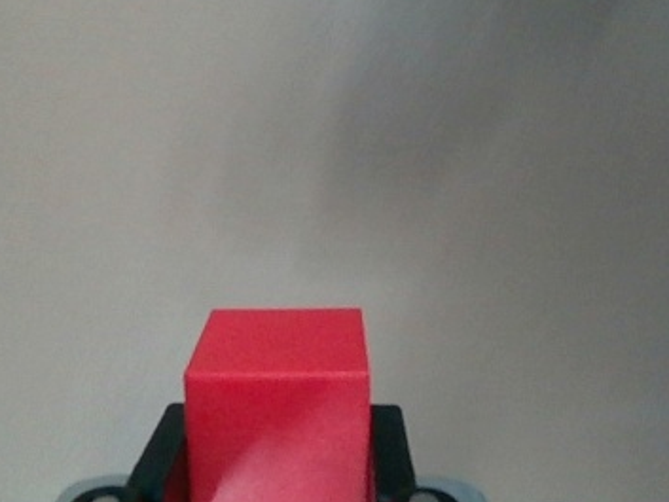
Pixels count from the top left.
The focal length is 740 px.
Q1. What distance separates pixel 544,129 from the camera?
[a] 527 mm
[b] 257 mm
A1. b

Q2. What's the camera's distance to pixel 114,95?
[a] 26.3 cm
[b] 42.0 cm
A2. a

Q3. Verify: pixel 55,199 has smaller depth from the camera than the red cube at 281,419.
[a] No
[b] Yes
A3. a

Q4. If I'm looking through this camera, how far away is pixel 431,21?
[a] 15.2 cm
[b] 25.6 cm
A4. b

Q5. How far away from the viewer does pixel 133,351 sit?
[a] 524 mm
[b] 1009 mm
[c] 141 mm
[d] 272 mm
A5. d

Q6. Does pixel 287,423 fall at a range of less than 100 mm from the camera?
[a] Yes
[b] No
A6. b

